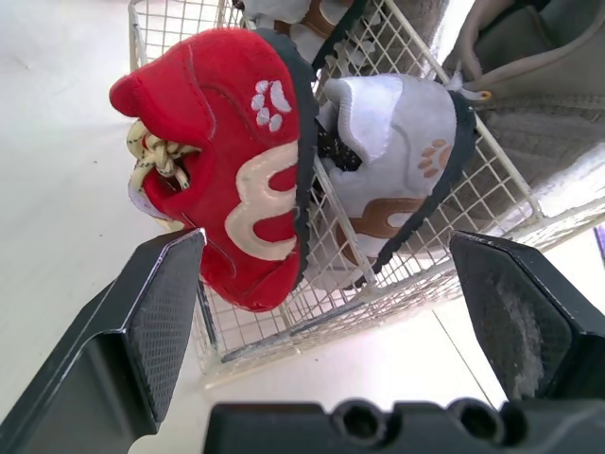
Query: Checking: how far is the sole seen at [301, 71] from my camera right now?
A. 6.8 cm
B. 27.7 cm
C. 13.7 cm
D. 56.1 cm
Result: C
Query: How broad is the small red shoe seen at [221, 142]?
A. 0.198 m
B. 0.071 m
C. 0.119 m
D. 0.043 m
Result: B
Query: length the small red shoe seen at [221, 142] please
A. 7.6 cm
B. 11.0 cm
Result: B
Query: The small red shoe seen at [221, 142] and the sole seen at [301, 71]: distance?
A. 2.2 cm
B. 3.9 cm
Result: B
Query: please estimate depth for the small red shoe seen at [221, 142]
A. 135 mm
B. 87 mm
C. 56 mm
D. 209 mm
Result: A
